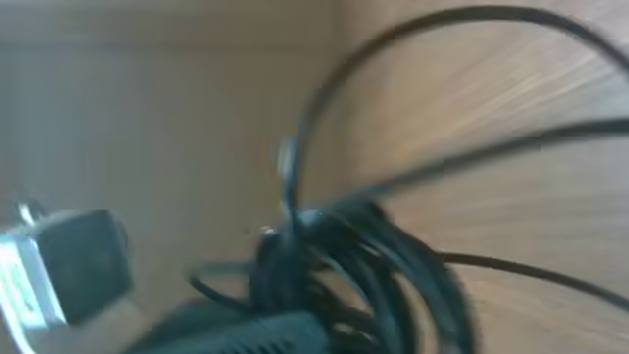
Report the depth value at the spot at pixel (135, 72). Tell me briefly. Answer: 953 mm.
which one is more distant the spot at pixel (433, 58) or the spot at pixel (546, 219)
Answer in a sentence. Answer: The more distant is the spot at pixel (433, 58).
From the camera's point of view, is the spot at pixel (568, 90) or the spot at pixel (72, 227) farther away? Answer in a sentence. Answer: That would be the spot at pixel (568, 90).
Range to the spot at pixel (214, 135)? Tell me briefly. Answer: Roughly 956 mm.
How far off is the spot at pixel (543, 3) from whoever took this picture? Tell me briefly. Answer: About 318 mm from the camera.
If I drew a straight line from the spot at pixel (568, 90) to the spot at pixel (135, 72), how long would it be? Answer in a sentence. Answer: It comes to 830 mm.
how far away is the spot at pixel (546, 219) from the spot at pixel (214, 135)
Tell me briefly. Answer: approx 730 mm
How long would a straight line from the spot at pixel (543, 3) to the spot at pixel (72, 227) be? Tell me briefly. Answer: Looks like 302 mm.
